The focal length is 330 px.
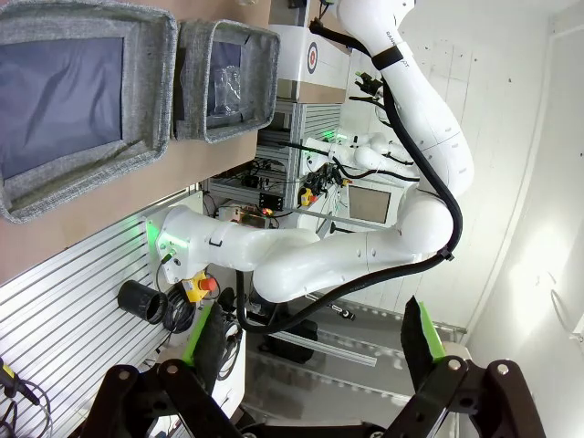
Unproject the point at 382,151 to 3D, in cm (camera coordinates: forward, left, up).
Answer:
(182.7, -49.8, 41.1)

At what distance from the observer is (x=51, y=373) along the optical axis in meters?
0.51

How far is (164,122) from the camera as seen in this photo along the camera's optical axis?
1.474ft

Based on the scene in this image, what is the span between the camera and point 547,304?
1.92m

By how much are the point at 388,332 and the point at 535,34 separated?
373.8cm

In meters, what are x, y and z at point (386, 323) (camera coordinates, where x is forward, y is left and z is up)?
(3.853, -1.114, -1.227)

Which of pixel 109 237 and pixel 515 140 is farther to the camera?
pixel 515 140

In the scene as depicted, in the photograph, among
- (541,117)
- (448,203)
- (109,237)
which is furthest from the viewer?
(541,117)

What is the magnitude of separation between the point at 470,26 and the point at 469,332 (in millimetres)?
3491

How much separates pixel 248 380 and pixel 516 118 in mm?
3750

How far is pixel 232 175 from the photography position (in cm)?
229.0

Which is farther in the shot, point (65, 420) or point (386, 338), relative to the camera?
point (386, 338)

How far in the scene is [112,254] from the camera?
66.9 cm

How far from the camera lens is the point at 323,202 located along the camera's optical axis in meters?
2.38

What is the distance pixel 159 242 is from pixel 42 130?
512 millimetres

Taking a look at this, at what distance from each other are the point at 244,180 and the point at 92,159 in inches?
77.13

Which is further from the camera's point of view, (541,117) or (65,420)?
(541,117)

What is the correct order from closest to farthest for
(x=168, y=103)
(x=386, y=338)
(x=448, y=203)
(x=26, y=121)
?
(x=26, y=121) → (x=168, y=103) → (x=448, y=203) → (x=386, y=338)

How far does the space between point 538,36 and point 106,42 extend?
3.69 meters

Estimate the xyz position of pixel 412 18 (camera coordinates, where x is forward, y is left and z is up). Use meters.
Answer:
(2.716, -1.166, 2.044)

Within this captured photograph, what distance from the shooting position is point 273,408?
2.78 metres

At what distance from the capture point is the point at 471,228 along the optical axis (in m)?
3.24

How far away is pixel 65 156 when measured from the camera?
35.6 centimetres
